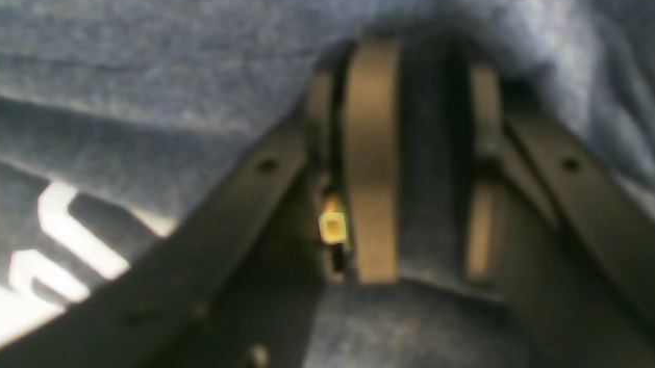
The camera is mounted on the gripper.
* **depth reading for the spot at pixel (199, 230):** 2.9 in
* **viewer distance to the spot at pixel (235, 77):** 4.5 in
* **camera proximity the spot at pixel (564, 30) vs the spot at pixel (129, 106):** the spot at pixel (564, 30)
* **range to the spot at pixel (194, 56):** 4.6 in
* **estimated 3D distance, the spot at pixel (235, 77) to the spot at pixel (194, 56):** 0.4 in
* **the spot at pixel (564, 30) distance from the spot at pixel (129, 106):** 3.4 in
